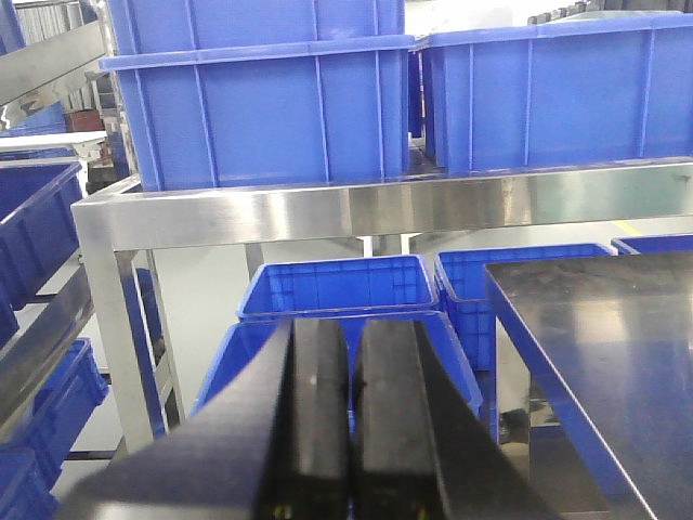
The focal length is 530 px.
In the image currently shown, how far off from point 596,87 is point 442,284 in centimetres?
64.6

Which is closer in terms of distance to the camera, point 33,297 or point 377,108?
point 377,108

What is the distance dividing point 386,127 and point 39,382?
72.2 cm

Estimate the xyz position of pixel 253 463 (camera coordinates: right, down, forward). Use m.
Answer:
(-0.010, 0.028, 0.066)

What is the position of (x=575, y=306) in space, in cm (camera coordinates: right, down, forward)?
(22.2, 6.6, 50.1)

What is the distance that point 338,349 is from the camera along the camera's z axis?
0.355 ft

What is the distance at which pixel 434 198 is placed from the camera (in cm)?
58.5

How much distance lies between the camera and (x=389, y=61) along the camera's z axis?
23.31 inches

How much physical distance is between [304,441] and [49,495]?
1.203m

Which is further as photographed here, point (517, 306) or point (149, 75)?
point (149, 75)

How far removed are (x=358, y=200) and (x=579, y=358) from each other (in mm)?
271

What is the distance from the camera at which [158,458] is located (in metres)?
0.066

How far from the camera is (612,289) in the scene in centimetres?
52.7

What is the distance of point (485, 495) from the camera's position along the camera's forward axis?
65 millimetres

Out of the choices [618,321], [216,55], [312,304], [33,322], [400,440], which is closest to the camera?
[400,440]

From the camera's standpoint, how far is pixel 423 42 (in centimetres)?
65.3

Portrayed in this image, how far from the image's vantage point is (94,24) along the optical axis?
3.722 feet

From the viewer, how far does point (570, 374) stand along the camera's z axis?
1.314ft

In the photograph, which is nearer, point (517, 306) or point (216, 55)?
point (517, 306)

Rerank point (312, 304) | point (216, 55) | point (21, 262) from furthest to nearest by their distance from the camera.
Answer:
point (312, 304) → point (21, 262) → point (216, 55)

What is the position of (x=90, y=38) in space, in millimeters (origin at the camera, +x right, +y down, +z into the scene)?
(-513, -411, 1119)

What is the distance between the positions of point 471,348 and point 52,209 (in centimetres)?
93.2

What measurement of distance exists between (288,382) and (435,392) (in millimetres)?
25
